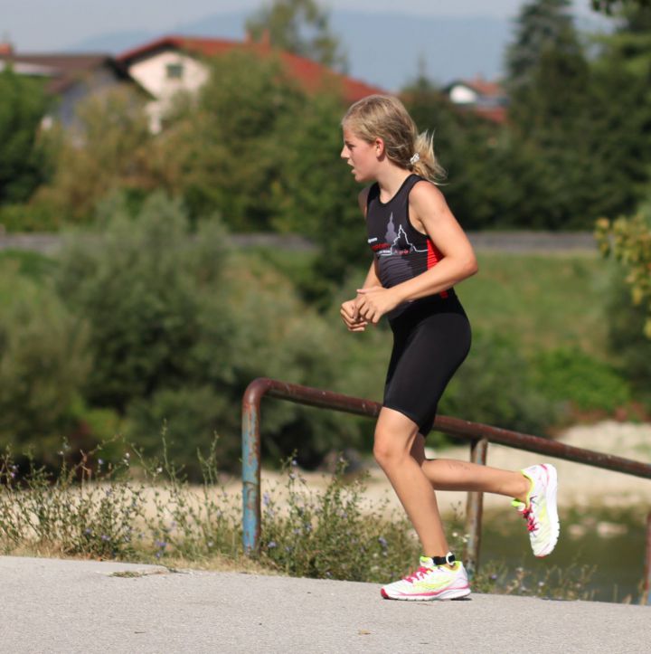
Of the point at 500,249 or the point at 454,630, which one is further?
the point at 500,249

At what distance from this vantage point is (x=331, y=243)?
47.8m

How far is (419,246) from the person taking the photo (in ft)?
16.3

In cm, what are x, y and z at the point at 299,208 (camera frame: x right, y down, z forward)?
(-101, -466, 5181)

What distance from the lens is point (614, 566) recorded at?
77.0 ft

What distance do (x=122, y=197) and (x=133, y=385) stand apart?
6.22 m

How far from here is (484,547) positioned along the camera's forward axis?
2159cm

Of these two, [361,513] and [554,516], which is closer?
[554,516]

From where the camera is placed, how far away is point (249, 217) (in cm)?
5734

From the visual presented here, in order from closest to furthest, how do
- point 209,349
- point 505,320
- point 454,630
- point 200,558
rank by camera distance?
1. point 454,630
2. point 200,558
3. point 209,349
4. point 505,320

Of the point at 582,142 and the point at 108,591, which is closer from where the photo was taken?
the point at 108,591

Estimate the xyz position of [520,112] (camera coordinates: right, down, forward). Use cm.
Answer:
(1004, -1104, 6788)

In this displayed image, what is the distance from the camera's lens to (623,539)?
27547 millimetres

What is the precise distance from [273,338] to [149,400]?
3.50 m

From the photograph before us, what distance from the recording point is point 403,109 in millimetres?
4996

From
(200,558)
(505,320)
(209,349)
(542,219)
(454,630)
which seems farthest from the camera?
(542,219)

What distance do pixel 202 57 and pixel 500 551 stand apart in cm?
5243

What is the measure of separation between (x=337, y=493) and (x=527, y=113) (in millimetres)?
63235

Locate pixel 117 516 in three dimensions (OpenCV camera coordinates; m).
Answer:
(-0.90, 0.81, 5.68)

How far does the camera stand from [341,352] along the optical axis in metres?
34.4

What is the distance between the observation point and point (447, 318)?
498 cm

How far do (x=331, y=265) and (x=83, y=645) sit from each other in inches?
1694

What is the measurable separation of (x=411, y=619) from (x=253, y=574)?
915 mm
